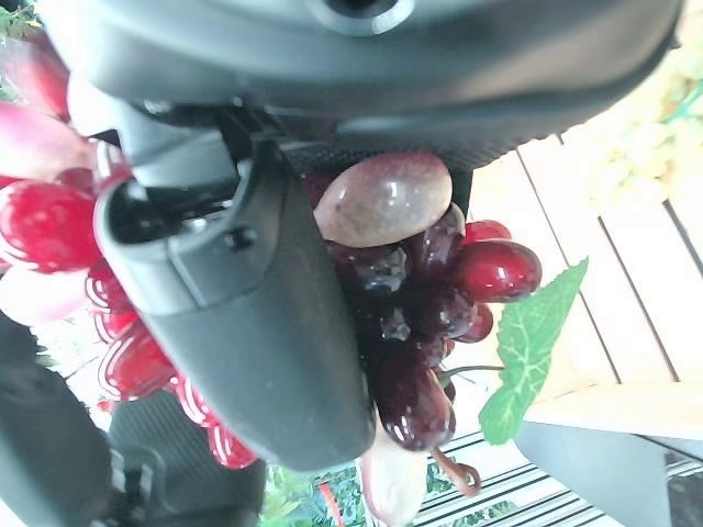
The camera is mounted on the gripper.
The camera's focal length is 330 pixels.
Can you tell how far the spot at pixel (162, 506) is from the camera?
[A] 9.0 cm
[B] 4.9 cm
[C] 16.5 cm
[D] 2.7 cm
C
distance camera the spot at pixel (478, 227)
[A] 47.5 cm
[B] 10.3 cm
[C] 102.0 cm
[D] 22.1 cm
B
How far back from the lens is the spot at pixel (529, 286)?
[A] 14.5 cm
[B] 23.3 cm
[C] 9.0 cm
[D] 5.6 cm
C
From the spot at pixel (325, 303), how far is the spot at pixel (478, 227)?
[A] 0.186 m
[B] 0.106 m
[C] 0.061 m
C
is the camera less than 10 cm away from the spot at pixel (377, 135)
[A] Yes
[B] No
A
